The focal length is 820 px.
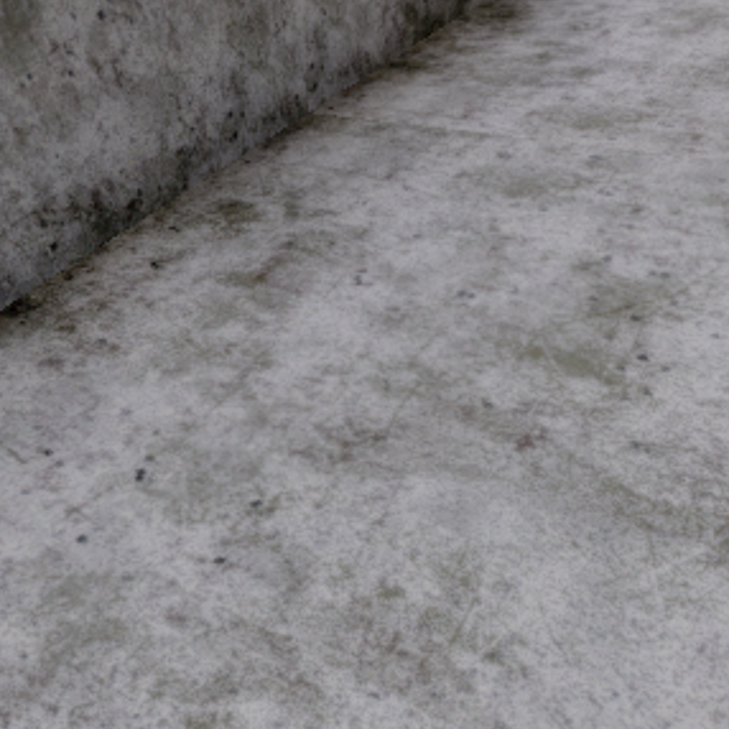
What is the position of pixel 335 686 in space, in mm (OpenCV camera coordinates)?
(-47, 511, 1224)

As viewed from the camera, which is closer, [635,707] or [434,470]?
[635,707]

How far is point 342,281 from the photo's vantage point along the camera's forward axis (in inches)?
88.5

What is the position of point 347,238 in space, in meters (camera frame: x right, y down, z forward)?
(-0.05, -0.35, 2.45)

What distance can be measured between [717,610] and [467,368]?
0.78 meters

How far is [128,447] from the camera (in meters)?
1.76

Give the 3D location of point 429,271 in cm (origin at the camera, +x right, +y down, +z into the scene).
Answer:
(17, -23, 224)

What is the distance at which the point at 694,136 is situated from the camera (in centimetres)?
274

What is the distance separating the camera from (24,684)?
4.19 ft

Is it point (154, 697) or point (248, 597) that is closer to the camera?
point (154, 697)

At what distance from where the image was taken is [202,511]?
5.17 ft

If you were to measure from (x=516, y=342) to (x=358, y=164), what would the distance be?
1.18 metres

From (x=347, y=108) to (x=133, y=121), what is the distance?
986 millimetres

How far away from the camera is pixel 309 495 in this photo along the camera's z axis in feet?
5.19

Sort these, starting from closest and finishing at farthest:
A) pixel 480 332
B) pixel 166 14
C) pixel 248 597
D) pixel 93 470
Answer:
pixel 248 597, pixel 93 470, pixel 480 332, pixel 166 14

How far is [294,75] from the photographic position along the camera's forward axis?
3.20m

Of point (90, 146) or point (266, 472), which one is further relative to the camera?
point (90, 146)

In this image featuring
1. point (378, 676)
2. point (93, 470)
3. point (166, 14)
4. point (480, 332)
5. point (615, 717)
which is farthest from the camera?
point (166, 14)

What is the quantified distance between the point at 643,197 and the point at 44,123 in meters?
1.69

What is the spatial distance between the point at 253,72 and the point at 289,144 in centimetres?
26

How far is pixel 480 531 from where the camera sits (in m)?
1.46

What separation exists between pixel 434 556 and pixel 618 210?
53.8 inches

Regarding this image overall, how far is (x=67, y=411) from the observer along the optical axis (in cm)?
189
